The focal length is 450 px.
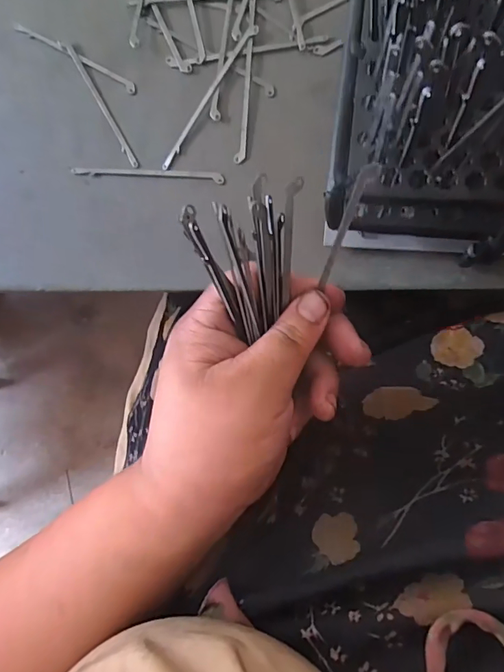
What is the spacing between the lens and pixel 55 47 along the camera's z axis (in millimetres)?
328

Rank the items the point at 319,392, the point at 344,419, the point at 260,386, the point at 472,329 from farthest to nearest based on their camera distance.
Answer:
the point at 472,329 → the point at 344,419 → the point at 319,392 → the point at 260,386

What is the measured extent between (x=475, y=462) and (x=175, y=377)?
0.15 meters

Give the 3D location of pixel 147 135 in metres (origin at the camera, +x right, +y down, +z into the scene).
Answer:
(-0.074, -0.142, 0.318)

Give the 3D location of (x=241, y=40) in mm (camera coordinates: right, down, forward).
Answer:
(-7, -200, 303)

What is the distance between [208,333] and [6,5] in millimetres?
330

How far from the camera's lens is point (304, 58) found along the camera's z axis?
0.30 m

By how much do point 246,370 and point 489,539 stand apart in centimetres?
11.7

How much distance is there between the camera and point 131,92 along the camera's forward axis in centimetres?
32.1

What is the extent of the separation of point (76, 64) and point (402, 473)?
347 millimetres

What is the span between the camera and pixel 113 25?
0.32m

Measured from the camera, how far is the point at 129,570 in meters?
0.20

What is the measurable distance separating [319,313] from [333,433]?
0.254 ft

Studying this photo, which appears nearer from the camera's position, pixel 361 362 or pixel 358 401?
pixel 361 362

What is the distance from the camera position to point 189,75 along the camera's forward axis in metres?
0.31

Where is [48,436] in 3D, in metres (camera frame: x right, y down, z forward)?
(-0.405, 0.199, 0.901)

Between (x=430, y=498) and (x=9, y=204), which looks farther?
(x=9, y=204)

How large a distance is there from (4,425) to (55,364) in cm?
14.8

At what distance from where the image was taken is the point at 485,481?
0.22 meters

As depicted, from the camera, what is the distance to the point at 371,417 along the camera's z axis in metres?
0.26

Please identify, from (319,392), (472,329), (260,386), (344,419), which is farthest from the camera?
(472,329)

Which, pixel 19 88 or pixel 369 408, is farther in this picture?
pixel 19 88

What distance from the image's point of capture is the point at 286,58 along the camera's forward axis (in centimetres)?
30.2
